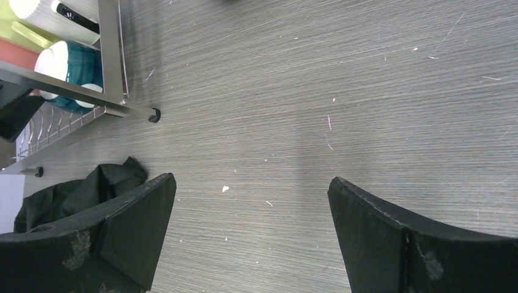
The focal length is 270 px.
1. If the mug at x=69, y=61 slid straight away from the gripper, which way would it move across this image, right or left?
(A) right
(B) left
B
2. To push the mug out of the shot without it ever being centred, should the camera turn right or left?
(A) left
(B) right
B
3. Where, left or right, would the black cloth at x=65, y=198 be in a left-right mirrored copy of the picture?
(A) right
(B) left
A
